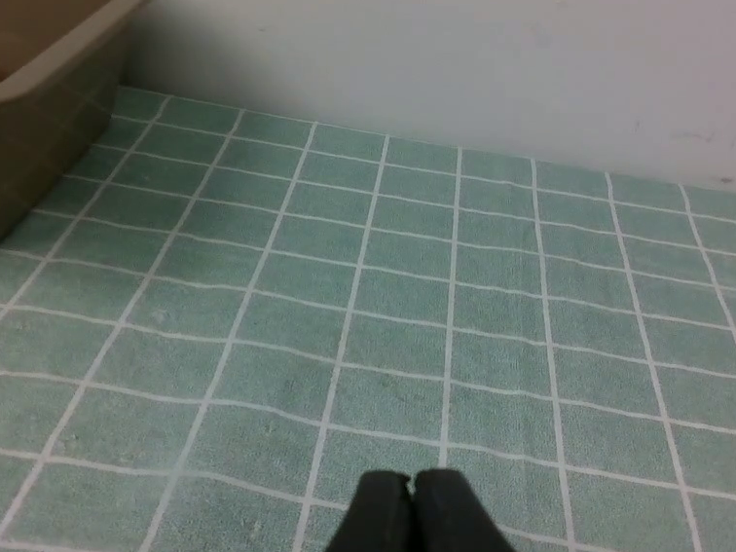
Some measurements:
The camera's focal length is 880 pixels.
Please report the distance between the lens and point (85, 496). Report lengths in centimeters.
30.9
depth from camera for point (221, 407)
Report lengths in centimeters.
35.3
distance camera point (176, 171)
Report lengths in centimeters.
51.0
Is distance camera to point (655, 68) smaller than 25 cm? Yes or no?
No
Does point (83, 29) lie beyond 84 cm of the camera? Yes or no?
No
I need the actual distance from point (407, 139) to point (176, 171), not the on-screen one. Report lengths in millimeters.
159
